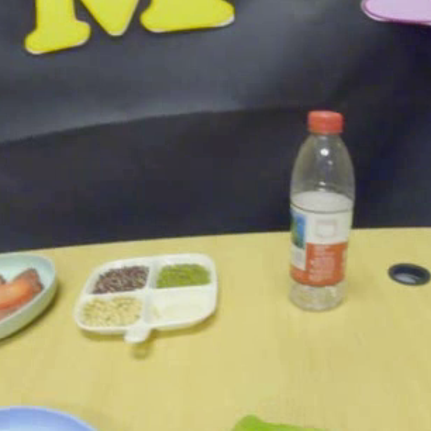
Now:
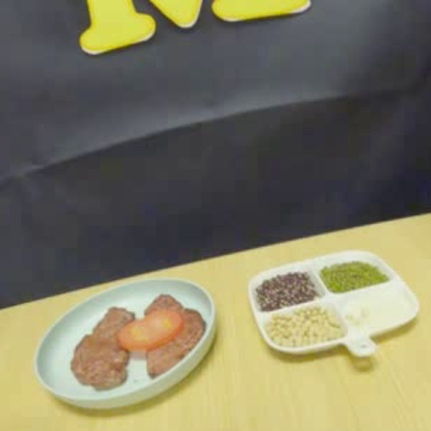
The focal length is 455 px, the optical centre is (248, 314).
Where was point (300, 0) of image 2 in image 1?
[225, 15]
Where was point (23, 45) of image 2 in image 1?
out of view
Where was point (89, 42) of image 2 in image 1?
[32, 43]
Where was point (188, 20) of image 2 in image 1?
[118, 29]
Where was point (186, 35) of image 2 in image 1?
[116, 43]
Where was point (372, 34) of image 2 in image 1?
[293, 51]
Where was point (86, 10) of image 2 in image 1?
[34, 14]
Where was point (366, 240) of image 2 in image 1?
[222, 247]
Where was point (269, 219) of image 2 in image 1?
[162, 216]
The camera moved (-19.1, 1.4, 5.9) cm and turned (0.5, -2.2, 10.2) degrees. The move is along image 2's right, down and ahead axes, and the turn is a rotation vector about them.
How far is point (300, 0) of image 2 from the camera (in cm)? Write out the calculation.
In image 1: (225, 15)
Lens distortion: too large to triangulate
Depth ≈ 53.6 cm
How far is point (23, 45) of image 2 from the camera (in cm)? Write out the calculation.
In image 1: out of view, so can't triangulate
Depth ≈ 51.1 cm
